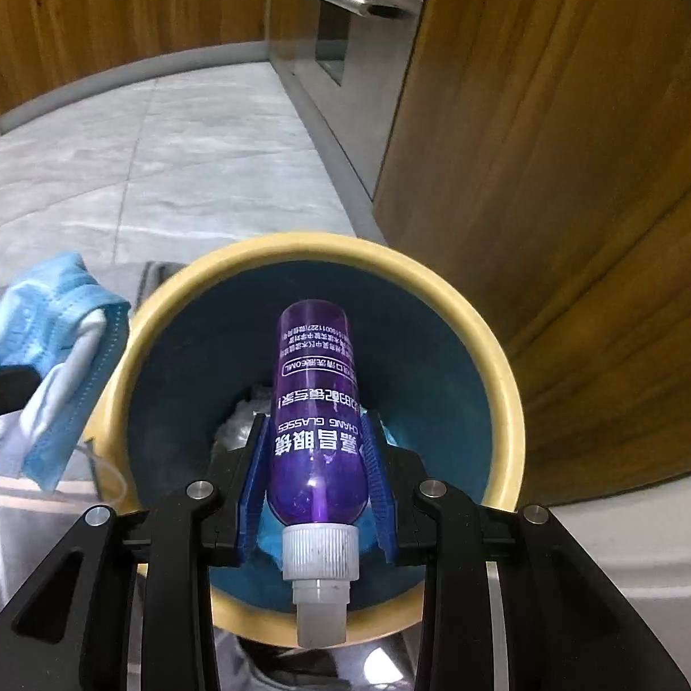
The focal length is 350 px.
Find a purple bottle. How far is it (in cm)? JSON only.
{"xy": [319, 487], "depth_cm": 9.4}
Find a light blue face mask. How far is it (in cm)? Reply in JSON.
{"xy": [42, 315], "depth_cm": 9.1}
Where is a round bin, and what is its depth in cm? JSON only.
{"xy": [432, 369], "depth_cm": 27.3}
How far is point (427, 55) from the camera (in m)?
0.255
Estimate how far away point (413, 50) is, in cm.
27.3
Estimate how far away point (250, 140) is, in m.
0.740
